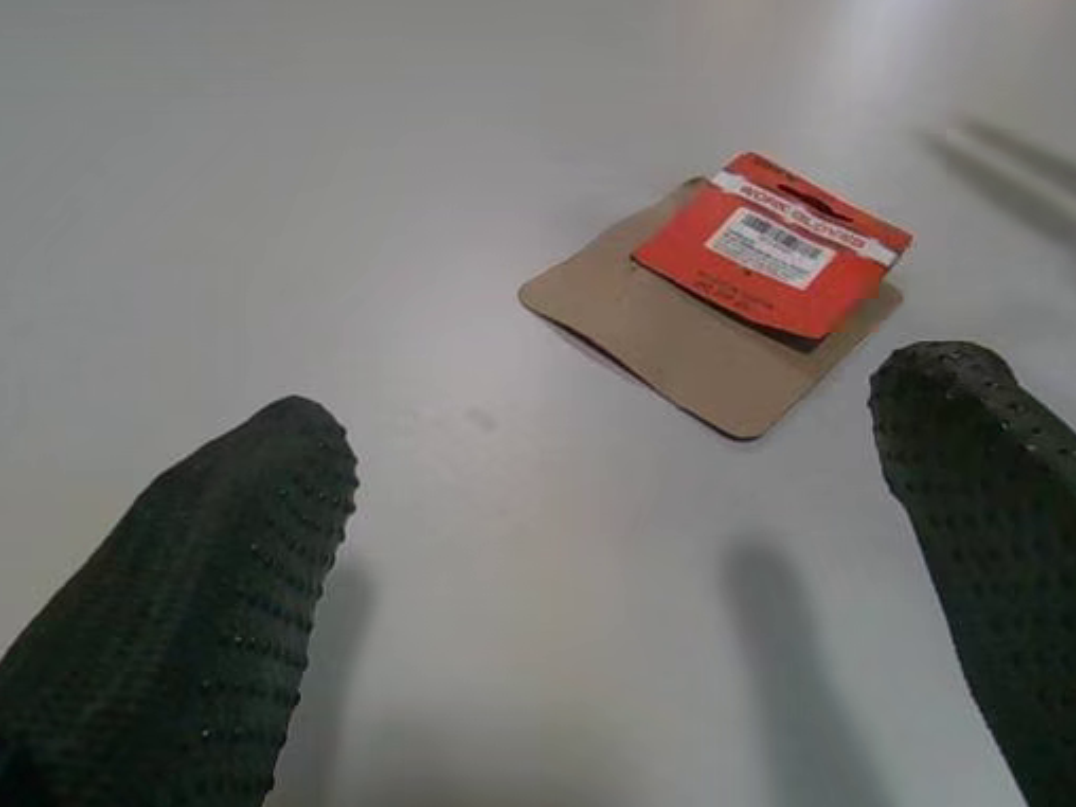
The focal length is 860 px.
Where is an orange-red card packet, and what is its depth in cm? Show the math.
Pixel: (774, 248)
Edges: (688, 204), (866, 297)
Apparent span = √((866 − 688)² + (297 − 204)²) = 201 px
Real span ≈ 5.1 cm
Distance = focal length × real span ÷ apparent span = 860 × 5.1 ÷ 201 = 21.8 cm
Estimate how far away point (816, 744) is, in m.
0.126
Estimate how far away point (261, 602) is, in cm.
7.0
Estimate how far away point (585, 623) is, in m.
0.137
